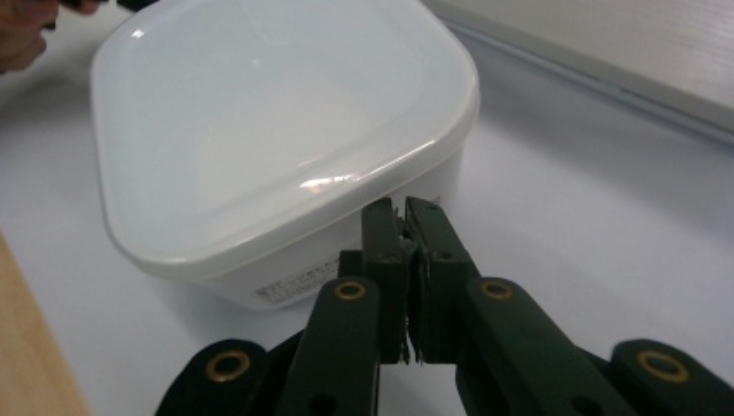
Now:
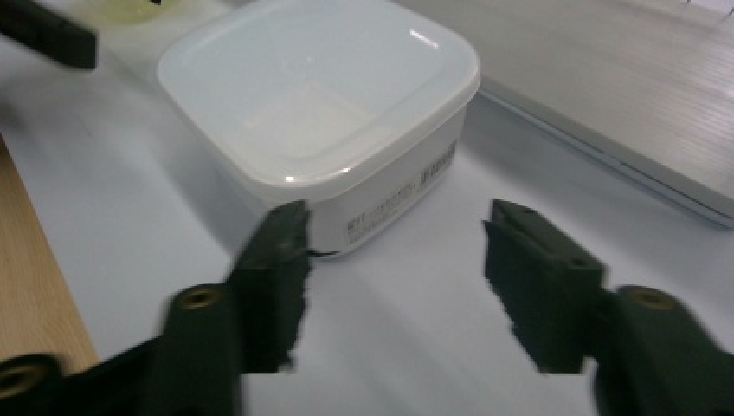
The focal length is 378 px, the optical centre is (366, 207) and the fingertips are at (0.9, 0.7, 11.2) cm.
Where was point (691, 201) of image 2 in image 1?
[705, 125]
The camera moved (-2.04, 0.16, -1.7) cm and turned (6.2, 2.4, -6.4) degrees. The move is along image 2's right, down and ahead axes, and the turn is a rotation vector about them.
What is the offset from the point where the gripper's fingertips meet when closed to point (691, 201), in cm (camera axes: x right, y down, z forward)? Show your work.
Same point in image 1: (705, 125)
Lens distortion: small, but the parallax is too slight for a reliable depth
Estimated depth ~ 17.7 cm
Right of the camera ~ 15.4 cm
Down from the camera ~ -0.3 cm
From the fingertips = (right, down, depth) - fingertips = (15.4, -0.3, 17.7) - (0.9, 0.7, 11.2) = (14.5, -1.0, 6.5) cm
Between the fingers? no
